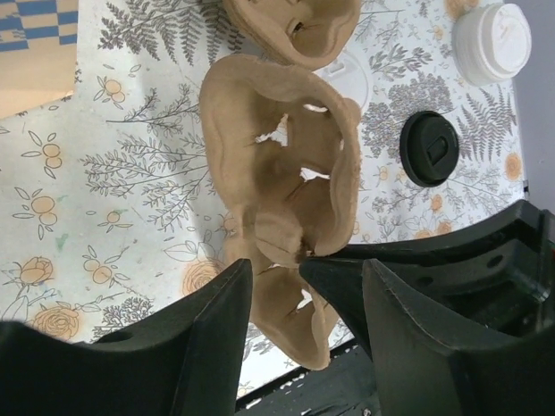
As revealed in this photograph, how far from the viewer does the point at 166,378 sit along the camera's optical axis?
0.202ft

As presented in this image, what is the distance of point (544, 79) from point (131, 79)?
1.921ft

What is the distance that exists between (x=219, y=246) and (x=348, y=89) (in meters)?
0.193

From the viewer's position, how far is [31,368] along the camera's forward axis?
0.038m

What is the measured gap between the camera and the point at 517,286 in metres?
0.132

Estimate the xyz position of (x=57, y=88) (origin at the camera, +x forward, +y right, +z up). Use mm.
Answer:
(249, -134, 73)

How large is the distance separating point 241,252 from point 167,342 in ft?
0.656

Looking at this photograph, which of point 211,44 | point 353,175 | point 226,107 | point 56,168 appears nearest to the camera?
point 353,175

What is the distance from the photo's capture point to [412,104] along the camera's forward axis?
16.91 inches

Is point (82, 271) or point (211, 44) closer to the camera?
point (82, 271)

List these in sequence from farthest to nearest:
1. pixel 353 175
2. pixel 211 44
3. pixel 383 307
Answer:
pixel 211 44 > pixel 353 175 > pixel 383 307

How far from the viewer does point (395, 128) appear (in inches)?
16.43

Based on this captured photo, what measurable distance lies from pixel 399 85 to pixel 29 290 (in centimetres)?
38.6

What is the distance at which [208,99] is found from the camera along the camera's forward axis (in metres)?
0.210

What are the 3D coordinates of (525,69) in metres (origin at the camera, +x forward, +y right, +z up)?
(0.568, 0.391, 0.219)

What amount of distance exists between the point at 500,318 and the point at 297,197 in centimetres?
12.4

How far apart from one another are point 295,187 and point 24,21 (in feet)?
0.473

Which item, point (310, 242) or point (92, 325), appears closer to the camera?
point (310, 242)

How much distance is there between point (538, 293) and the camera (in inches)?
5.08

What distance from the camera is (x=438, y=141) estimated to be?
0.426m

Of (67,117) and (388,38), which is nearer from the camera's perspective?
(67,117)

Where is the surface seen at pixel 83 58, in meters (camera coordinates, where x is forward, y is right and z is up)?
(0.280, -0.133, 0.104)

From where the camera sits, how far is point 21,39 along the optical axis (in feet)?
0.539
